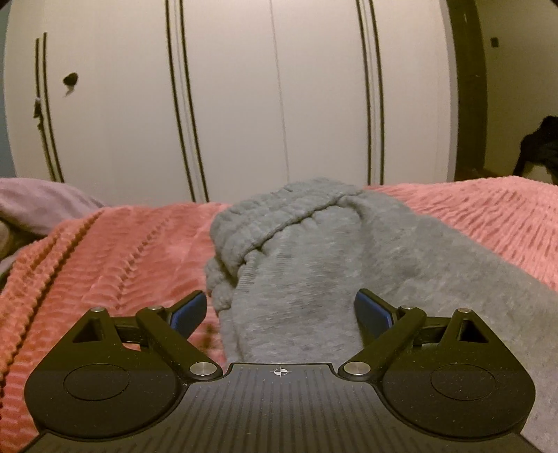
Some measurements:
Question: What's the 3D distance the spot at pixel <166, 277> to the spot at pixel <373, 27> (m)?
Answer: 1.120m

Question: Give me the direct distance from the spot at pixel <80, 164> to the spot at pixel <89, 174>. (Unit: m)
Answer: 0.070m

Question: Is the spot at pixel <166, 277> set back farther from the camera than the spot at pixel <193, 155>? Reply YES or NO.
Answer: NO

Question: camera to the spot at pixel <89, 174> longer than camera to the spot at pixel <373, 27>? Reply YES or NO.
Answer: YES

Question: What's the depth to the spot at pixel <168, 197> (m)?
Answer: 1.041m

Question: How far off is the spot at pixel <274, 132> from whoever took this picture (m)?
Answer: 0.958m

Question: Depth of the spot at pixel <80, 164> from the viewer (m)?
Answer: 0.878m

